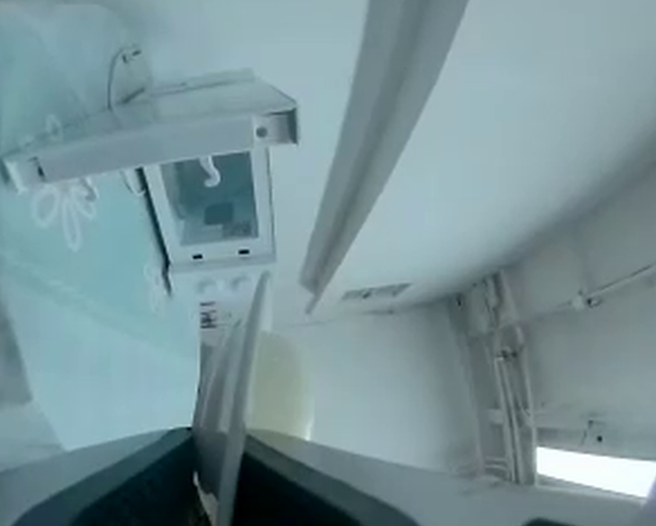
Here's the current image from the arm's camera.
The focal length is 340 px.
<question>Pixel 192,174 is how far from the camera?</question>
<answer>70.0 centimetres</answer>
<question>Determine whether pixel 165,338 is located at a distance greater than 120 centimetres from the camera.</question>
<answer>No</answer>
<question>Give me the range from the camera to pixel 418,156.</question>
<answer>120.3 centimetres</answer>
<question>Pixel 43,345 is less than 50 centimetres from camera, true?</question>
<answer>Yes</answer>
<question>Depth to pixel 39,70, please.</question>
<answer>25.4 centimetres</answer>
